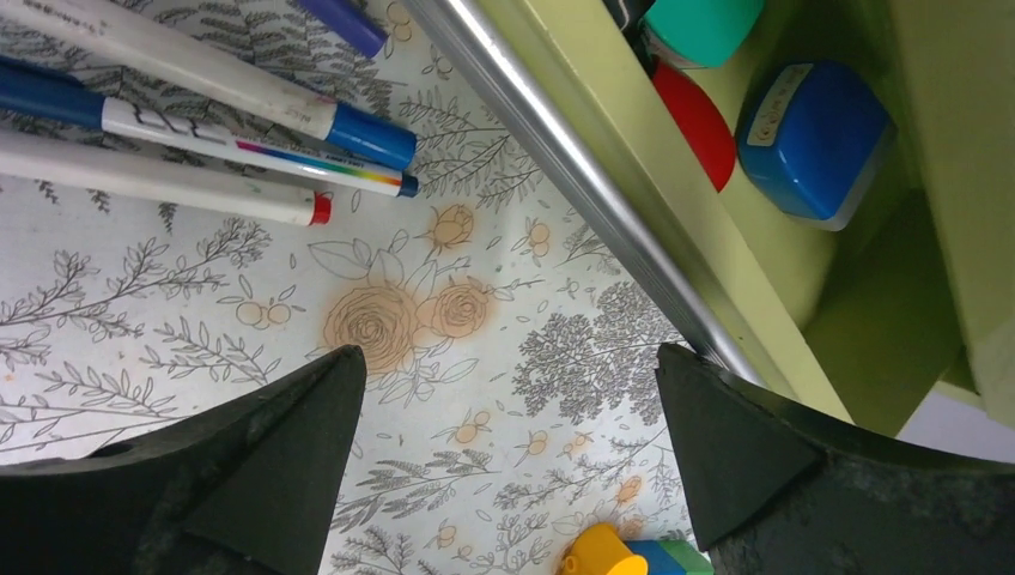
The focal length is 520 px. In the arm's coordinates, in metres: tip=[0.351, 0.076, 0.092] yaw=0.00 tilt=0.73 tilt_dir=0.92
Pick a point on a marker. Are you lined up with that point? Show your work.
Marker: pixel (99, 26)
Going straight down, the gripper lands at: (414, 280)
Gap right in the picture ≈ -0.090 m
Gap up in the picture ≈ 0.091 m
Picture right, in the arm's axes = (cos(yaw), sin(yaw)) = (cos(0.00), sin(0.00)) = (1.000, 0.000)
Picture up, in the arm's axes = (-sin(yaw), cos(yaw)) = (0.000, 1.000)
Move = gap right × picture right + gap up × picture up = -0.090 × (1.000, 0.000) + 0.091 × (0.000, 1.000) = (-0.090, 0.091) m
New position = tip + move = (0.351, 0.076) + (-0.090, 0.091) = (0.261, 0.167) m
Length of the move = √((-0.090)² + 0.091²) = 0.128 m
Lined up (within 0.02 m)? 0.128 ≥ 0.02, so no
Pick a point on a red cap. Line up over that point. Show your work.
Red cap: pixel (322, 203)
Going straight down, the gripper lands at: (414, 280)
Gap right in the picture ≈ -0.036 m
Gap up in the picture ≈ 0.037 m
Picture right, in the arm's axes = (cos(yaw), sin(yaw)) = (cos(0.00), sin(0.00)) = (1.000, 0.000)
Picture up, in the arm's axes = (-sin(yaw), cos(yaw)) = (0.000, 1.000)
Move = gap right × picture right + gap up × picture up = -0.036 × (1.000, 0.000) + 0.037 × (0.000, 1.000) = (-0.036, 0.037) m
New position = tip + move = (0.351, 0.076) + (-0.036, 0.037) = (0.315, 0.113) m
Length of the move = √((-0.036)² + 0.037²) = 0.052 m
Lined up already (within 0.02 m)? 0.052 ≥ 0.02, so no
